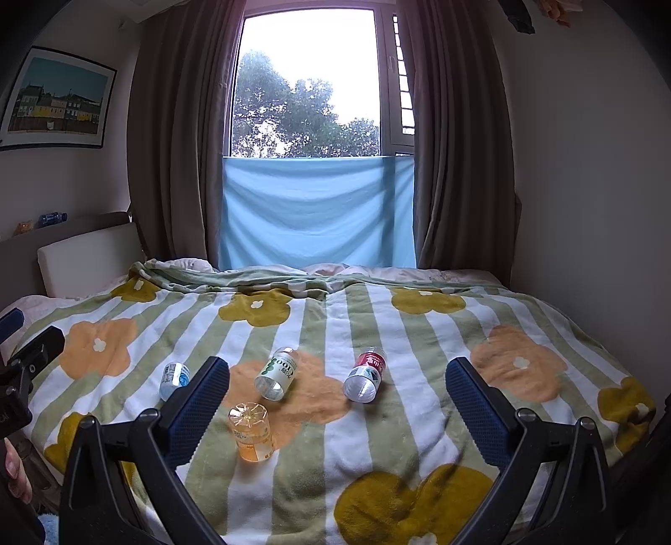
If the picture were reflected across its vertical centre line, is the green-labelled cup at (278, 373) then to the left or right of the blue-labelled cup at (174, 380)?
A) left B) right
A)
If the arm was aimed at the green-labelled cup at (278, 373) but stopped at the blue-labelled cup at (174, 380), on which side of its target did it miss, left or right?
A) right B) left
B)
